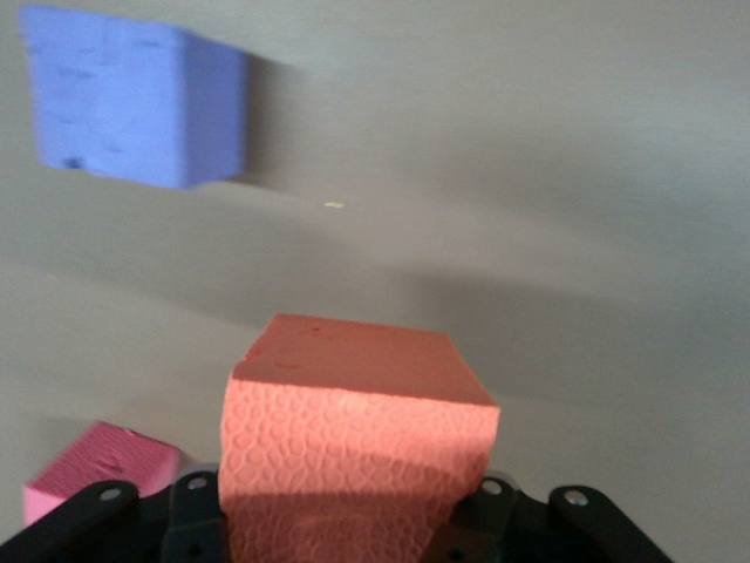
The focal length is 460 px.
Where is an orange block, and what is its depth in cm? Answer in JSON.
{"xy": [360, 425], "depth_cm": 10.4}
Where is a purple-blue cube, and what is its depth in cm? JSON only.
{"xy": [138, 100], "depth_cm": 17.1}
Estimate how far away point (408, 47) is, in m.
0.206
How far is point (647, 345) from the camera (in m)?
0.242
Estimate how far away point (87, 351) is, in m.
0.290
